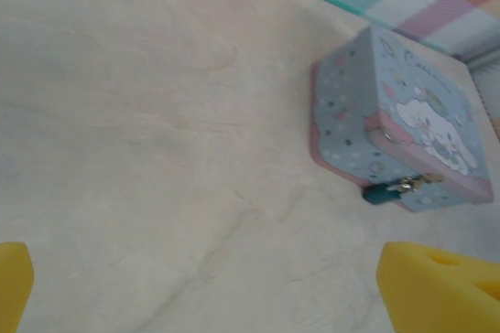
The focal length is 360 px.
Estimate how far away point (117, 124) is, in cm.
24.1
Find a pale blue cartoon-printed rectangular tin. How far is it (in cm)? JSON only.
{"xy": [391, 120], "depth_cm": 28.7}
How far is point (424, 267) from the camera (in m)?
0.075
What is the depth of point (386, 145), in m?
0.284
